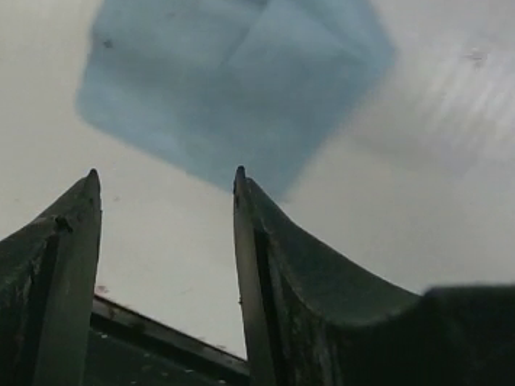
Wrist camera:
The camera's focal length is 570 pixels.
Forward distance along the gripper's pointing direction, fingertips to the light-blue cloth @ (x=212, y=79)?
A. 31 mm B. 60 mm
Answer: B
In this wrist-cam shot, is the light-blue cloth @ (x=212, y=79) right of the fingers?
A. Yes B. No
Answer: A
